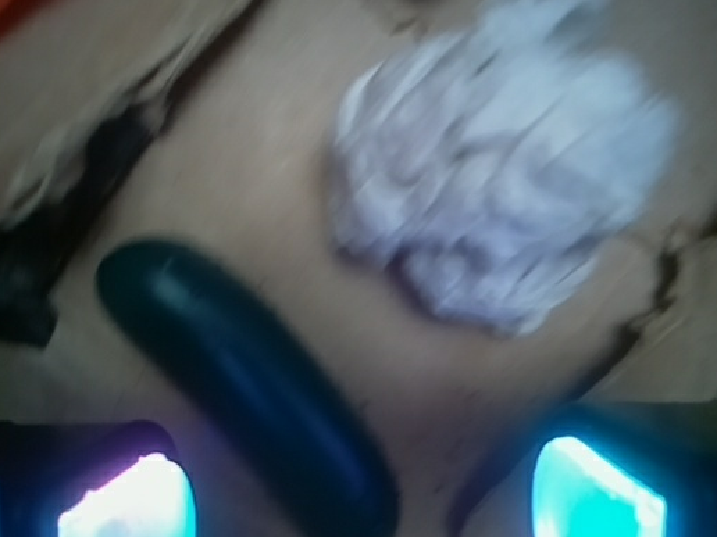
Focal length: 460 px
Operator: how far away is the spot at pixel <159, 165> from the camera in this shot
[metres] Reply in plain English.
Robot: The spot at pixel <159, 165> is at a depth of 0.098 m.
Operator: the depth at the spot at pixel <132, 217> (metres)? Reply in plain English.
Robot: From where the picture was taken, the spot at pixel <132, 217> is about 0.098 m away.
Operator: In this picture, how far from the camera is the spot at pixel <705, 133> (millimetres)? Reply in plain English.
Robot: The spot at pixel <705, 133> appears at a camera distance of 100 mm.
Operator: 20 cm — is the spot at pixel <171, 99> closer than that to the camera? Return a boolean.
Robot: true
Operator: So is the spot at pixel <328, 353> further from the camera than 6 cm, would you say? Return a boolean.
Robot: true
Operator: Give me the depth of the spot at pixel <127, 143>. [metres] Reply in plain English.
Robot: From the viewpoint of this photo, the spot at pixel <127, 143> is 0.095 m away.
